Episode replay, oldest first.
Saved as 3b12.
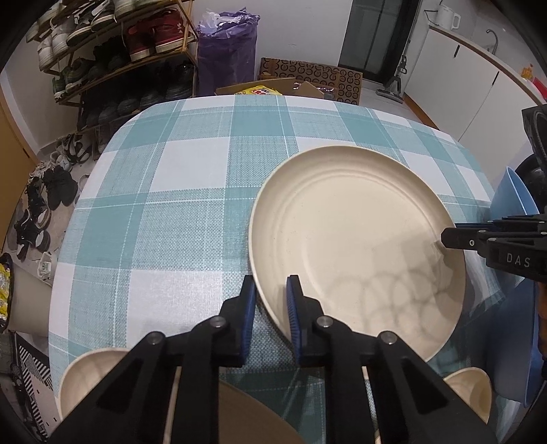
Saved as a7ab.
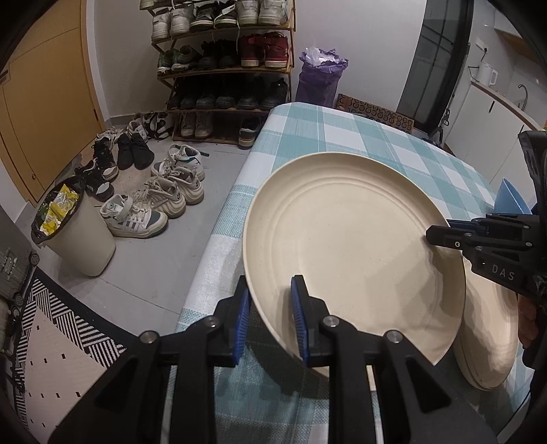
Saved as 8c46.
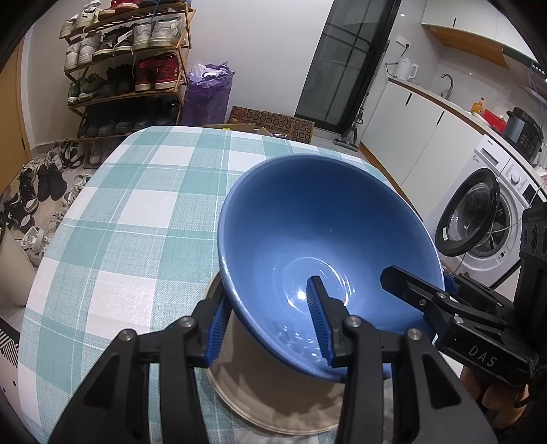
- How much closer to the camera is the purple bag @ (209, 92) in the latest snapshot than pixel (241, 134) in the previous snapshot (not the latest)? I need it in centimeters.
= 33.2
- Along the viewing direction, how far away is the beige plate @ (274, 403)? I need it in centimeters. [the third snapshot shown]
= 12.9
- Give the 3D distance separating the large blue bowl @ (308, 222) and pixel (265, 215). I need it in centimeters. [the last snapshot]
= 5.0
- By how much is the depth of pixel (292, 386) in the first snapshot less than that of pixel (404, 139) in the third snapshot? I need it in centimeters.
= 123.5
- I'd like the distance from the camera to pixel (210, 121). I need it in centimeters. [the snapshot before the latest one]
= 105.0
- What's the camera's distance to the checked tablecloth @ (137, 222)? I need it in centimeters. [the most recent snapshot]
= 23.6
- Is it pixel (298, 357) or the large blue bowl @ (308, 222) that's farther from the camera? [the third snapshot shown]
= large blue bowl @ (308, 222)
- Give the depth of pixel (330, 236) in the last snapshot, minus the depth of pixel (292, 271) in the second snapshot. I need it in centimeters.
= 5.8
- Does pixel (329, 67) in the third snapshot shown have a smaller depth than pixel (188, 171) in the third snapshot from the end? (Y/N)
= N
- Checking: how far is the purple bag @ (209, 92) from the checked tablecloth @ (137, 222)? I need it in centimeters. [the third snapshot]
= 70.1
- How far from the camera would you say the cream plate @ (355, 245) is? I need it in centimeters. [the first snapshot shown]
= 15.9
